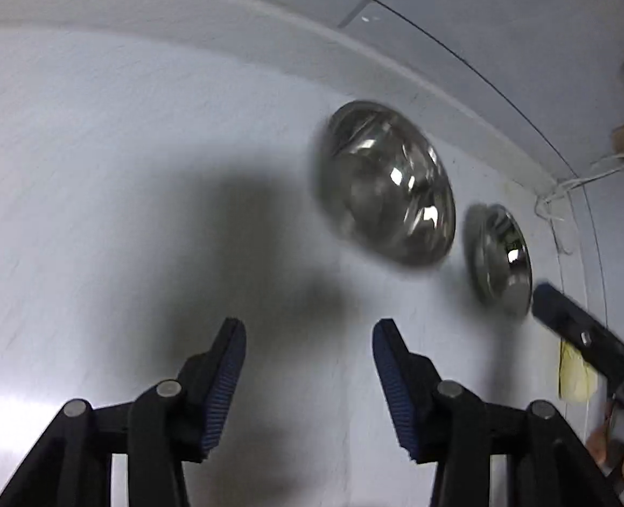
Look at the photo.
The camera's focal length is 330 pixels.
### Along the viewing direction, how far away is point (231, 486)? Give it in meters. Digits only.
0.152

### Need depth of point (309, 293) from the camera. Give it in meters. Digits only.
0.209

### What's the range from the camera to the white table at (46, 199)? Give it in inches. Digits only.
5.2

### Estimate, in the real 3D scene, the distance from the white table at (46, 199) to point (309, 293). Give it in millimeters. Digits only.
168

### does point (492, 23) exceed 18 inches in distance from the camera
no

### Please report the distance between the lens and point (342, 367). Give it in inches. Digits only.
8.2

